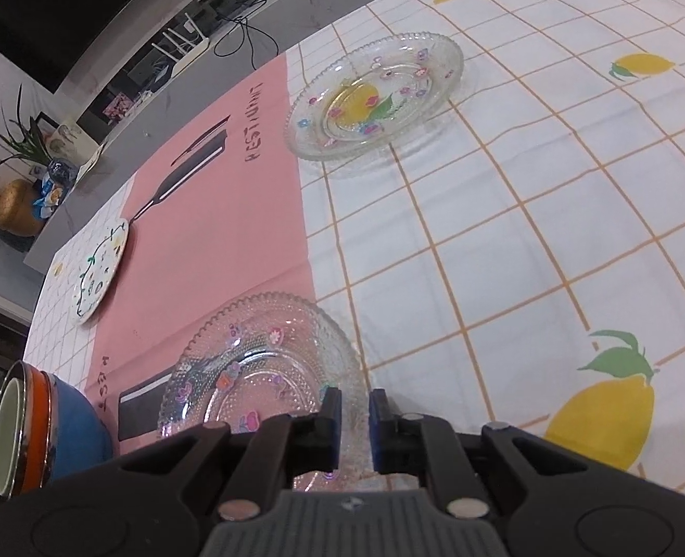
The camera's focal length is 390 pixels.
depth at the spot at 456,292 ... 170 millimeters
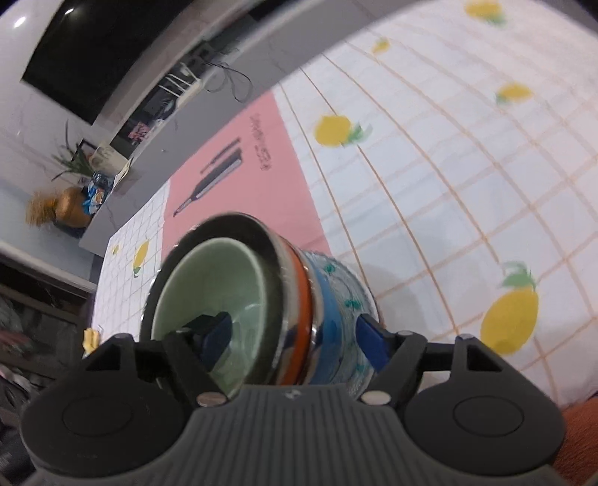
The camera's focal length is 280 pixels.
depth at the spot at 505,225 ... 161 millimeters
